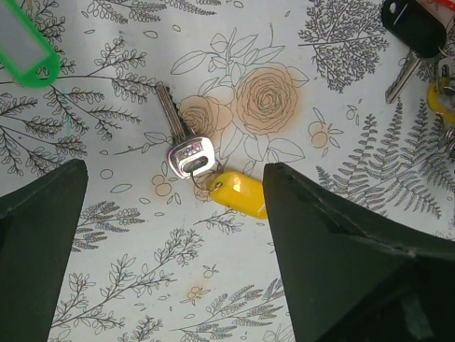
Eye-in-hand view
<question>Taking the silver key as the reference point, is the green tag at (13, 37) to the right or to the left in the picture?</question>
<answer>left</answer>
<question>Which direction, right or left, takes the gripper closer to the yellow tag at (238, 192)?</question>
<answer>right</answer>
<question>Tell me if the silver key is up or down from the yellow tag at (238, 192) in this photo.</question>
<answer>up</answer>
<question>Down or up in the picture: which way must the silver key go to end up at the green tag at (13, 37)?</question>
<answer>up</answer>
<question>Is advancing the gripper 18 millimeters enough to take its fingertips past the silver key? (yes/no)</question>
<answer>No</answer>
